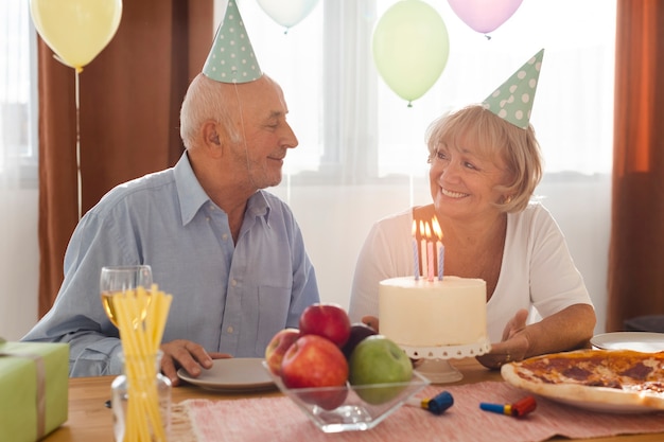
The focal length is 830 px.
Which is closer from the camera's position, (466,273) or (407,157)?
(466,273)

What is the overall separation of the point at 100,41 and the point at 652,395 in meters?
1.86

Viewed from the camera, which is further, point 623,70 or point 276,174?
point 623,70

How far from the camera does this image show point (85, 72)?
3.04m

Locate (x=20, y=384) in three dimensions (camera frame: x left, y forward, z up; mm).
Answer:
(416, 1112, -218)

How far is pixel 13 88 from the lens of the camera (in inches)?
119

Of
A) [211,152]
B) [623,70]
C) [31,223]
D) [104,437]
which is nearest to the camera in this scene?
[104,437]

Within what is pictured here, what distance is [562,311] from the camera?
194 centimetres

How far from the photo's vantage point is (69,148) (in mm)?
3045

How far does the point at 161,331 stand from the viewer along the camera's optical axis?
1050 mm

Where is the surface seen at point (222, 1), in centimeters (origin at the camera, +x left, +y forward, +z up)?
(42, 320, 84)

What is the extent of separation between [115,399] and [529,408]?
62 cm

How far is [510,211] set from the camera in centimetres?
224

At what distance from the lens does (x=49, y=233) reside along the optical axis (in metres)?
3.04

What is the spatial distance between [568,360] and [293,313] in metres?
0.88

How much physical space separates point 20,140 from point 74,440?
211 centimetres

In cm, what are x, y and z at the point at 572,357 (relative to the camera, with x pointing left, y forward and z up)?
(-43, 148, -24)

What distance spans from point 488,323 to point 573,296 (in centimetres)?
22

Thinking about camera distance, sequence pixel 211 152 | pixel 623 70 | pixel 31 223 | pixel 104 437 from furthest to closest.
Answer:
1. pixel 623 70
2. pixel 31 223
3. pixel 211 152
4. pixel 104 437

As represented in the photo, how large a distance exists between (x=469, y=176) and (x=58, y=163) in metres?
1.59

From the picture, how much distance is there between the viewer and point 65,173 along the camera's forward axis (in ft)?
9.95

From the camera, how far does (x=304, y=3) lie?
113 inches

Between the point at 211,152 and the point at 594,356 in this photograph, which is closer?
the point at 594,356
